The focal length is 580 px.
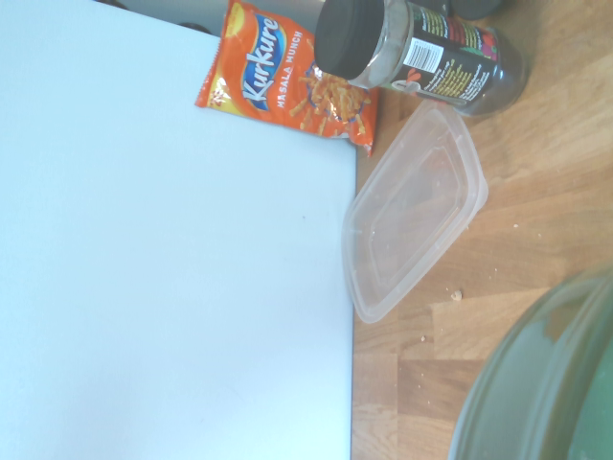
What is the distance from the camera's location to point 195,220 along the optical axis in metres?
0.574

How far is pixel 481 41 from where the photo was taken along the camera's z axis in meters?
0.400

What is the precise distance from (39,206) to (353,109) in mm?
312

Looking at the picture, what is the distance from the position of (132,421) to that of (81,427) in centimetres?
4.2

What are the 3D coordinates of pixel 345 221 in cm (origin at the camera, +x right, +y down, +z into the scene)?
(4.1, -0.4, 64.6)

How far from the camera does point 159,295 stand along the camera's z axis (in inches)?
21.51

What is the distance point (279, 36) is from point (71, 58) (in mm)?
197

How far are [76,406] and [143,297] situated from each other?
107 mm

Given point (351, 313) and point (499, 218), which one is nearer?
point (499, 218)

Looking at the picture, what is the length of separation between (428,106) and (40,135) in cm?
34.7

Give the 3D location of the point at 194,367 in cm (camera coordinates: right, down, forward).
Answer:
(-10.7, 13.3, 54.8)

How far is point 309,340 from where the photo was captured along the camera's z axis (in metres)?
0.604

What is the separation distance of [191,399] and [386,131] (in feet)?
1.061

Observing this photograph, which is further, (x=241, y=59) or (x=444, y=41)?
(x=241, y=59)

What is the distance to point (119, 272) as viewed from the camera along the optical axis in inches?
21.04

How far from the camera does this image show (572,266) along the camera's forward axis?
1.228 ft

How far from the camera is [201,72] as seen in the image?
1.958 feet

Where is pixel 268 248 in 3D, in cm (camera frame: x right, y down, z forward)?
(-4.1, 2.4, 60.2)

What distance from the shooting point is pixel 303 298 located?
609 millimetres

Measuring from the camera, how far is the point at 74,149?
53.7 cm
